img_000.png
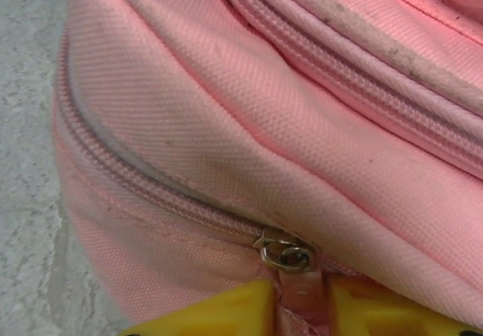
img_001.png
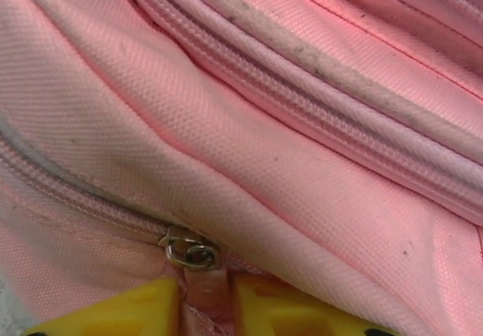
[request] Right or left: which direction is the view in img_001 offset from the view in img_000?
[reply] right
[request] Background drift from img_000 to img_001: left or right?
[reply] left
